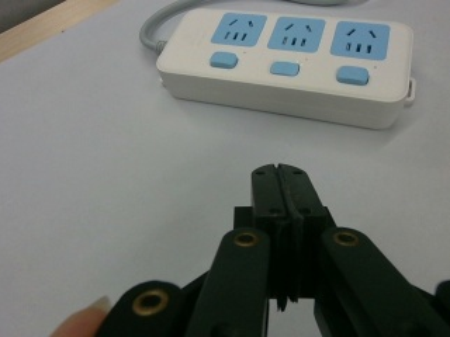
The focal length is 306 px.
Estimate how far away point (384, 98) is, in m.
0.174
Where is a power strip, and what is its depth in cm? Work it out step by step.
Pixel: (291, 59)
Edge pixels: (160, 56), (409, 77)
Apparent span = √((409 - 160)² + (77 - 56)²) = 250 px
Real span ≈ 16.5 cm
Depth = focal length · real span / apparent span = 306 · 16.5 / 250 = 20.2 cm
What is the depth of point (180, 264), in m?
0.171
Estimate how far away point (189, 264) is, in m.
0.171
